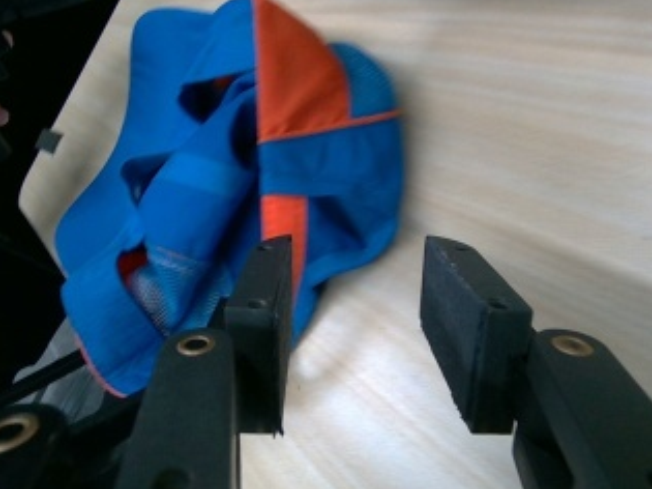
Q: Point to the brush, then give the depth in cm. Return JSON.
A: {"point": null, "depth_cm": null}
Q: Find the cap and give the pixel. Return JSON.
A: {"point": [224, 191]}
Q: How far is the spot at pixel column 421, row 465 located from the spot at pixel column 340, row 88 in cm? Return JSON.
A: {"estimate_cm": 14}
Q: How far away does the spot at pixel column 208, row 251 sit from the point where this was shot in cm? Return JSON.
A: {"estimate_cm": 20}
